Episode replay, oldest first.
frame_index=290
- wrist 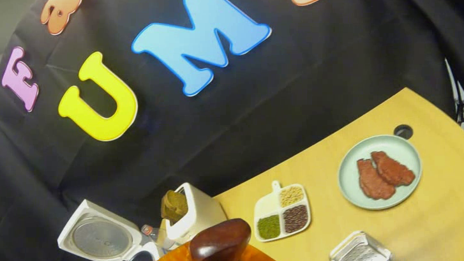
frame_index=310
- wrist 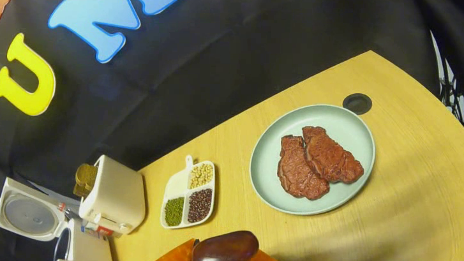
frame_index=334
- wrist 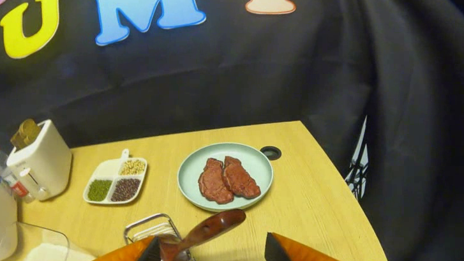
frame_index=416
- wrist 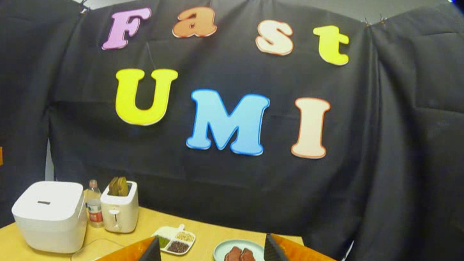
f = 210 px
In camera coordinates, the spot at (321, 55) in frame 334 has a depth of 588 mm.
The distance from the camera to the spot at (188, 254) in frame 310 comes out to 103 mm.
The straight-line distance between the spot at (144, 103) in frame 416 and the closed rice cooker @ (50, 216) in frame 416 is 695 mm.
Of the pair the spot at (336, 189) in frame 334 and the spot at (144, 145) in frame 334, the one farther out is the spot at (144, 145) in frame 334.
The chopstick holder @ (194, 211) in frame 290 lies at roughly 472 mm from the camera.
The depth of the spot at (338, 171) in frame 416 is 839 mm.
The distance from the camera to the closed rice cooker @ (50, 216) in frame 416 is 354 mm.
